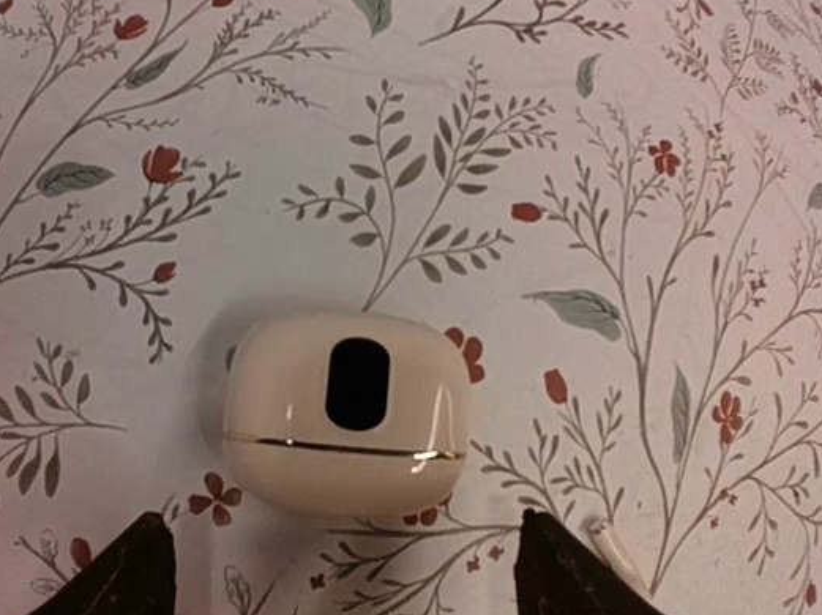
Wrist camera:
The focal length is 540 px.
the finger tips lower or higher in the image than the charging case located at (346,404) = lower
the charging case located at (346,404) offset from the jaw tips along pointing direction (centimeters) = 2.0
